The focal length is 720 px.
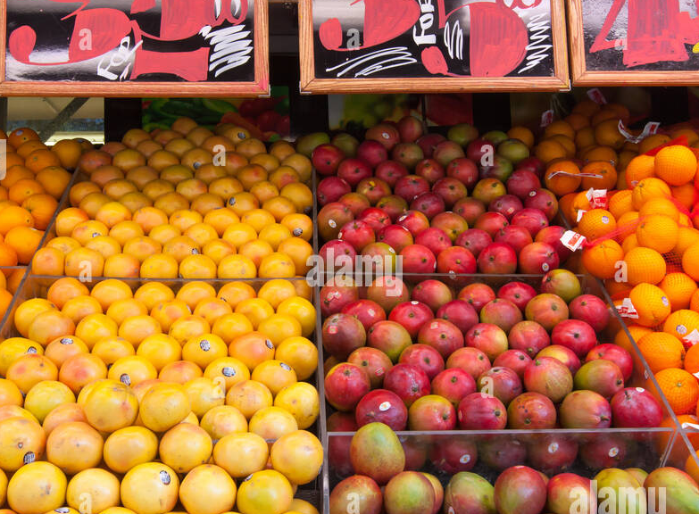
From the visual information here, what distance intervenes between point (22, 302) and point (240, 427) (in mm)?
1266

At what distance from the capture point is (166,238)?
3.37 meters

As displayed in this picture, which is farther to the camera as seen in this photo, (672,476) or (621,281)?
(621,281)

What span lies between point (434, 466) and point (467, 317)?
2.58 feet

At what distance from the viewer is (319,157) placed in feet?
13.4

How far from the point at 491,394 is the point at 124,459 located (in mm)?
1273

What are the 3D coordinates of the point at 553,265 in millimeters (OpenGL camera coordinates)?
(941, -42, -3311)

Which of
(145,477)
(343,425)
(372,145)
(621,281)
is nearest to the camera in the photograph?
(145,477)

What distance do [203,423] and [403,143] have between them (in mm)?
2366

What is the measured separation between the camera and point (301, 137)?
4.40 meters

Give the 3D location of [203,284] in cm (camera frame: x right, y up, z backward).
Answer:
(-62, -12, -308)

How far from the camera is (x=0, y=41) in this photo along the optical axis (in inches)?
128

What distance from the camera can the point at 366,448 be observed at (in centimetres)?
223

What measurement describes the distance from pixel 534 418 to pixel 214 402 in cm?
111

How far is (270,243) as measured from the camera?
11.1ft

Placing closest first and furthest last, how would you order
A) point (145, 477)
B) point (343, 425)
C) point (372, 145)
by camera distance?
point (145, 477) → point (343, 425) → point (372, 145)

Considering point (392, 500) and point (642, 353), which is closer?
point (392, 500)

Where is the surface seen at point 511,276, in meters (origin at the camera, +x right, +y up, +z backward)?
(0.74, -0.09, -3.25)

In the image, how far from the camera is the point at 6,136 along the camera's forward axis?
4328 mm

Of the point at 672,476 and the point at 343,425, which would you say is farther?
the point at 343,425

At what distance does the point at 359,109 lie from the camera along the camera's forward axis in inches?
189

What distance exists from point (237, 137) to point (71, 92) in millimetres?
1140

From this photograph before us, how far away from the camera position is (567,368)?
2.67m
